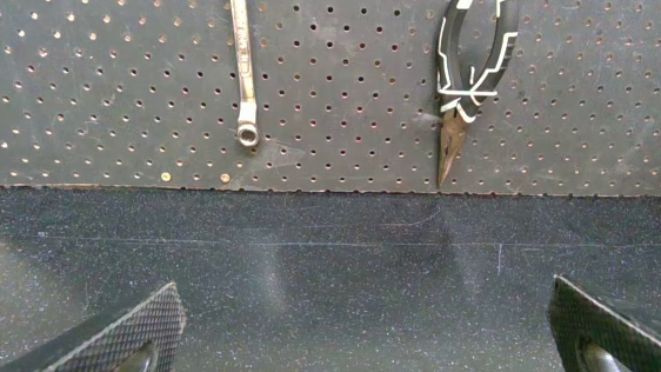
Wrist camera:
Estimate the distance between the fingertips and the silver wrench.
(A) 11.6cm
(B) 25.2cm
(B)
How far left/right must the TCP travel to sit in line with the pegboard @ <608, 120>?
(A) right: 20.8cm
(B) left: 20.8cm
(A)
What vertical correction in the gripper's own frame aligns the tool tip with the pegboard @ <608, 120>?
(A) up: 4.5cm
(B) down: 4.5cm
(B)
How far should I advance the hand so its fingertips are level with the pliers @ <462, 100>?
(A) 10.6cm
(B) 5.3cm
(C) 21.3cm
(C)
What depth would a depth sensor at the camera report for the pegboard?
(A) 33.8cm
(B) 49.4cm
(A)
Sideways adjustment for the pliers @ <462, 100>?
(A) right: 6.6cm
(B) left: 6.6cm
(A)
